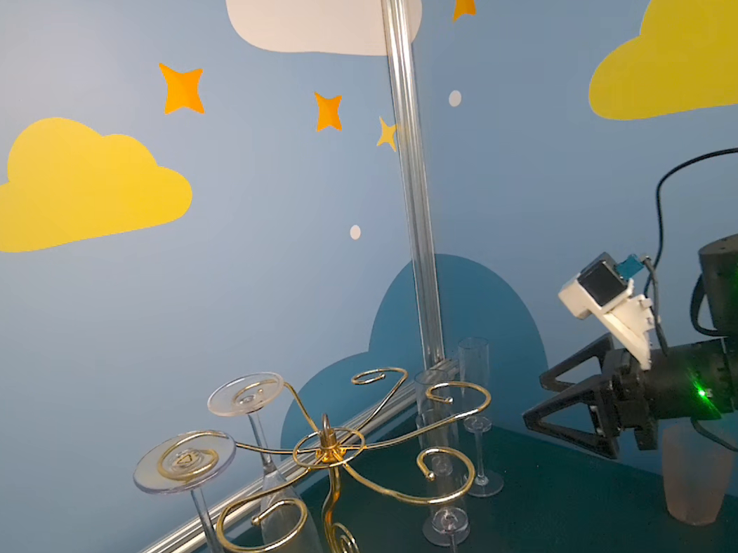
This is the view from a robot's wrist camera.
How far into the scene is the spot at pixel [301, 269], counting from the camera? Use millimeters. The depth is 781 mm.
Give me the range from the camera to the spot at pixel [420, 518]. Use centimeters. Around 68.7 cm.
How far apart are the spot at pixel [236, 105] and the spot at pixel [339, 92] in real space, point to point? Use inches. I get 7.5 in.
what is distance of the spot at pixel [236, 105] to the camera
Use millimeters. Roughly 679 mm.
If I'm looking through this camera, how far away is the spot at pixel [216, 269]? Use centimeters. Depth: 67.5 cm.
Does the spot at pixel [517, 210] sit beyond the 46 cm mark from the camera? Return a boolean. true
